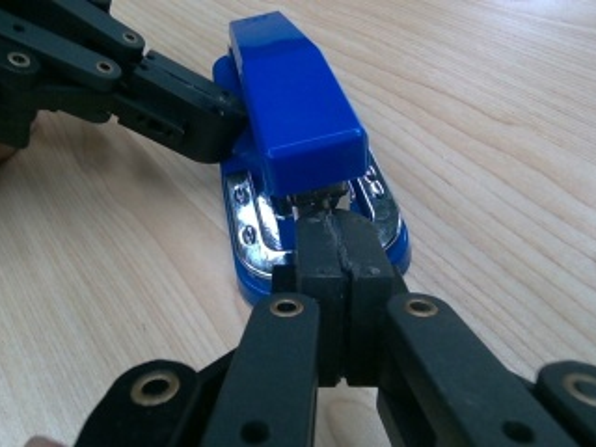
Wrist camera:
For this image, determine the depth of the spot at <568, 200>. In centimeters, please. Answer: The z-distance from the camera to the spot at <568, 200> is 14.3 centimeters.
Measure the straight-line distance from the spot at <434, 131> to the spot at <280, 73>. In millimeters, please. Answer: The distance from the spot at <434, 131> to the spot at <280, 73> is 93 millimeters.
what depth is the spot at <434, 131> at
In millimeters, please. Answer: The spot at <434, 131> lies at roughly 169 millimeters from the camera.
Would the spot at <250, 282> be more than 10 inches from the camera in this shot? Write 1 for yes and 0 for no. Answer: 0
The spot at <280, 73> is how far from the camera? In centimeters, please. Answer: In this image, the depth of the spot at <280, 73> is roughly 9.9 centimeters.
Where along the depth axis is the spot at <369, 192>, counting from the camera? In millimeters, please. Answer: From the lens, the spot at <369, 192> is about 121 millimeters away.
